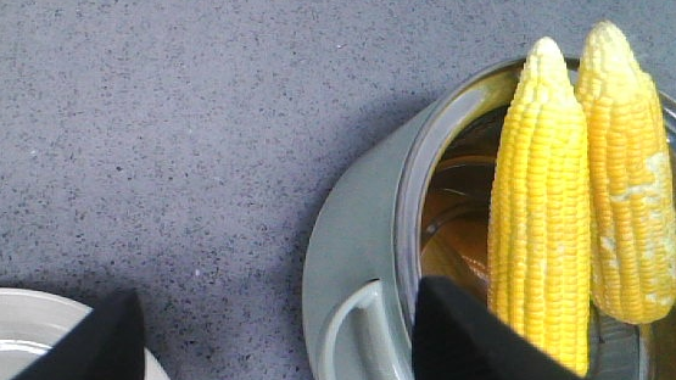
- tool tip to the corn at (635, 224) along axis: 0.179 meters.
- the corn at (635, 224) side relative to gripper (left/right): Right.
